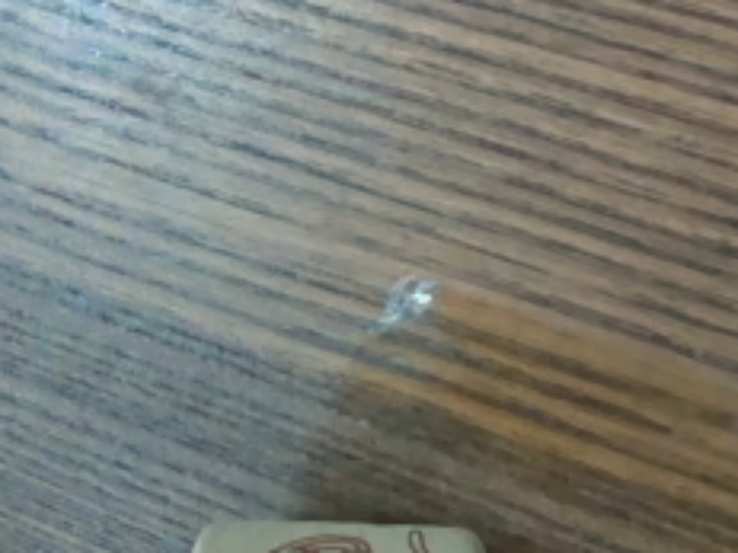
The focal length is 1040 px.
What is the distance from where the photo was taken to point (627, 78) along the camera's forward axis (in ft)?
0.344

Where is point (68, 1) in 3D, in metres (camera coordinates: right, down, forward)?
(-0.035, -0.032, 0.119)

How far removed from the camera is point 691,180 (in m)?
0.104

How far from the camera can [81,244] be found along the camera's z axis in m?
0.122

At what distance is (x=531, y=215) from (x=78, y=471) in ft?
0.205

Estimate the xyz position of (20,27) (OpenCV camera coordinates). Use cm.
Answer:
(-4.1, -2.9, 12.1)

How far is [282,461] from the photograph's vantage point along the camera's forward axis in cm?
11.8

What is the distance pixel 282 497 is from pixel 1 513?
38 mm

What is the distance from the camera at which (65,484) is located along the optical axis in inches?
4.93

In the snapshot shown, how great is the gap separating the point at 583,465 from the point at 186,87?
0.197 feet

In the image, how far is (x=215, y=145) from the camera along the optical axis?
0.117 metres

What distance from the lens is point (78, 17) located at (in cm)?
11.9

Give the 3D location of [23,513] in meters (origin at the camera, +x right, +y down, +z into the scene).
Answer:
(-0.043, 0.029, 0.127)

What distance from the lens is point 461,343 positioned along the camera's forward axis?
0.112m

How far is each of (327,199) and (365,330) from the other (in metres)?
0.015

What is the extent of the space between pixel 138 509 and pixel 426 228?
4.9cm

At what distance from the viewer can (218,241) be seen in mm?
117

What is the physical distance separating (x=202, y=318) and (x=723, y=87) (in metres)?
0.061
